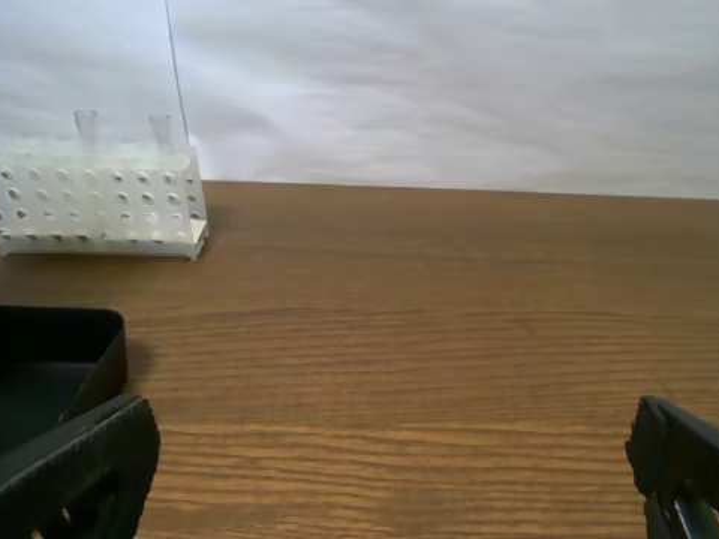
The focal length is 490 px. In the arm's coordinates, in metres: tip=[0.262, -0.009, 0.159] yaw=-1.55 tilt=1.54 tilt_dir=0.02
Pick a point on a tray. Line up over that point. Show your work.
Tray: at (65, 324)
Spot straight below the gripper: below the picture
Offset right in the picture ≈ -0.211 m
Offset up in the picture ≈ 0.186 m
Picture right, in the arm's axes = (cos(yaw), sin(yaw)) = (cos(-1.55), sin(-1.55)) = (0.021, -1.000)
Picture up, in the arm's axes = (-sin(yaw), cos(yaw)) = (1.000, 0.021)
Move = offset right * picture right + offset up * picture up = -0.211 * (0.021, -1.000) + 0.186 * (1.000, 0.021) = (0.182, 0.215) m
Goal = tip + move = (0.262, -0.009) + (0.182, 0.215) = (0.444, 0.206) m
Distance to move = sqrt(0.182^2 + 0.215^2) = 0.282 m
Lined up before the move (within 0.02 m)? 0.282 >= 0.02, so no
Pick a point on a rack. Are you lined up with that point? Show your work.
Rack: at (86, 202)
Spot straight below the gripper: below the picture
Offset right in the picture ≈ -0.268 m
Offset up in the picture ≈ 0.326 m
Picture right, in the arm's axes = (cos(yaw), sin(yaw)) = (cos(-1.55), sin(-1.55)) = (0.021, -1.000)
Picture up, in the arm's axes = (-sin(yaw), cos(yaw)) = (1.000, 0.021)
Move = offset right * picture right + offset up * picture up = -0.268 * (0.021, -1.000) + 0.326 * (1.000, 0.021) = (0.320, 0.275) m
Goal = tip + move = (0.262, -0.009) + (0.320, 0.275) = (0.582, 0.266) m
Distance to move = sqrt(0.320^2 + 0.275^2) = 0.422 m
Lined up (within 0.02 m)? 0.422 >= 0.02, so no
